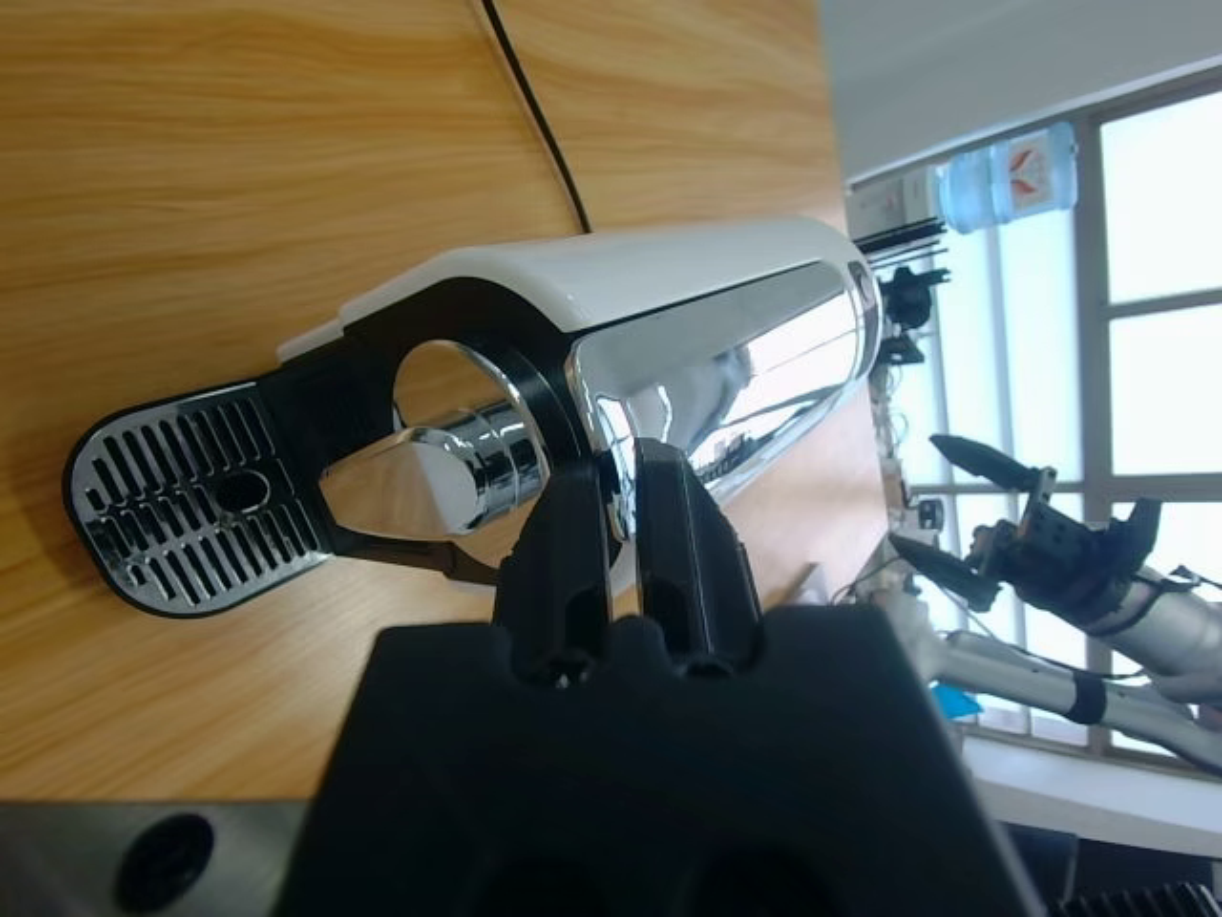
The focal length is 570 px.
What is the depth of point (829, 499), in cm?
78.8
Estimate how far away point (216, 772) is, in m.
0.246
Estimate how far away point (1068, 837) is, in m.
0.744
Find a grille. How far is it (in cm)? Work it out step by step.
Pixel: (184, 501)
Edges: (145, 408), (230, 604)
Span in the image = sqrt((230 - 145)**2 + (604 - 408)**2) = 214 px
Actual span ~ 8.2 cm
Depth = focal length * actual span / span in the image = 570 * 8.2 / 214 = 21.8 cm
